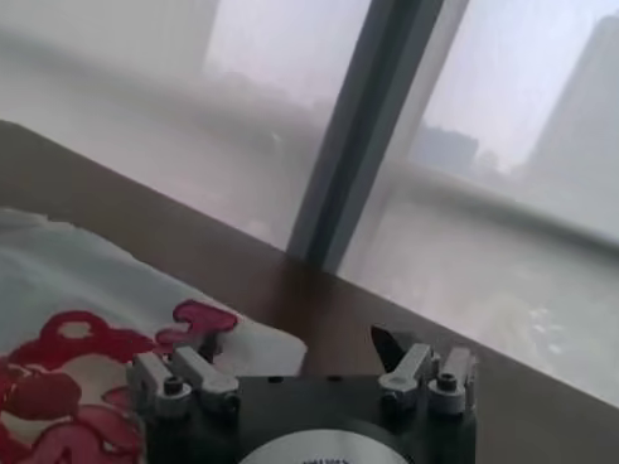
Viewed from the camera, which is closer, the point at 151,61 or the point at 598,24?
the point at 598,24

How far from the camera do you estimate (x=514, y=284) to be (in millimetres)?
642

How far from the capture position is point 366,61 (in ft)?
2.122

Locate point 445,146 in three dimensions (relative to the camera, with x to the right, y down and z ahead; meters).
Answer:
(0.200, -0.126, 0.637)

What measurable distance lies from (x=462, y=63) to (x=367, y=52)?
0.136 metres

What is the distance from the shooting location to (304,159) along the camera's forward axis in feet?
2.331

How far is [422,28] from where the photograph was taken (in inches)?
24.11

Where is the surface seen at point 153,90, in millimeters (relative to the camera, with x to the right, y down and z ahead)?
(-295, -267, 767)

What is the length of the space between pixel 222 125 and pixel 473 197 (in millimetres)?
434

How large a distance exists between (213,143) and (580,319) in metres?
0.644

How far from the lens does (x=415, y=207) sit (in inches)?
26.19

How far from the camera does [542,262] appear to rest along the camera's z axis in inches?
24.59

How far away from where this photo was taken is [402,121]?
0.651m

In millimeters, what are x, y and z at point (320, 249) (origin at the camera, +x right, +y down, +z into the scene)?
(18, 28, 700)

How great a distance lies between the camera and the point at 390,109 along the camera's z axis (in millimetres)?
654

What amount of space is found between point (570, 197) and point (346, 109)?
0.343 metres

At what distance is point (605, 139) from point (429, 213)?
9.43 inches

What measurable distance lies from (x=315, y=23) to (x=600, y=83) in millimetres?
399

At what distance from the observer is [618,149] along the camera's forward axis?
0.574m
